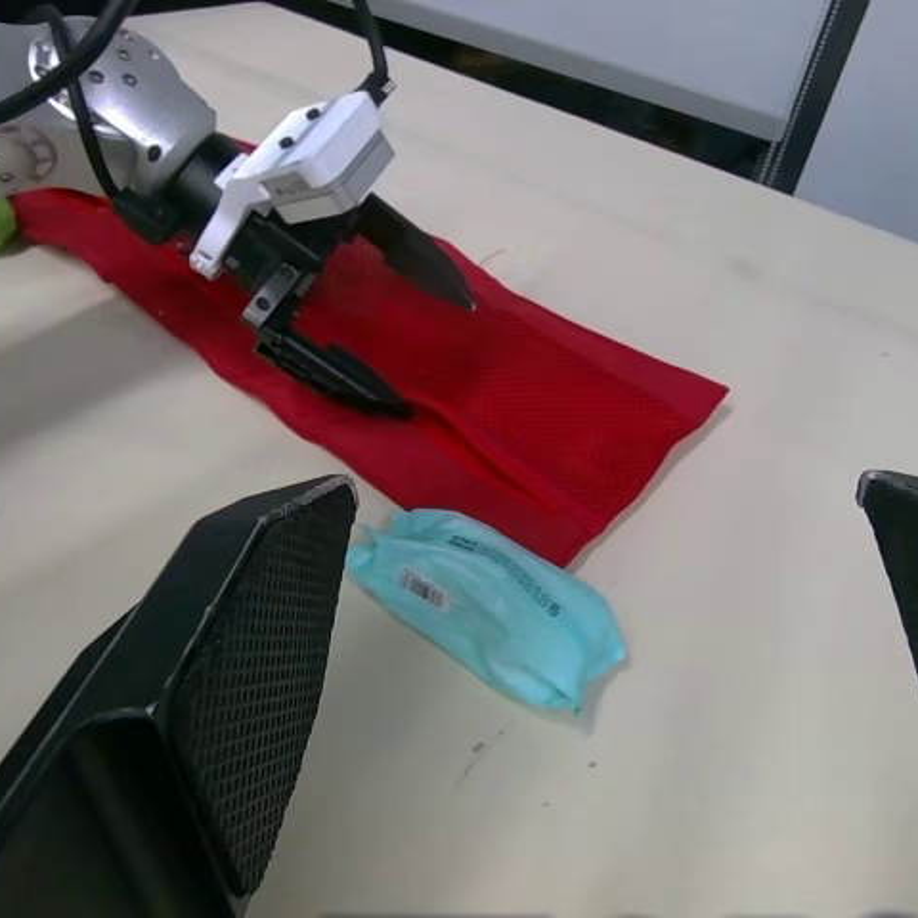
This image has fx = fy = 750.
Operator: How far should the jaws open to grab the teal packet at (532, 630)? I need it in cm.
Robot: 5 cm
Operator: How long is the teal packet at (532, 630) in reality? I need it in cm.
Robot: 10 cm
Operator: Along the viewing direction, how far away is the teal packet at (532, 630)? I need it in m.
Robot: 0.26 m
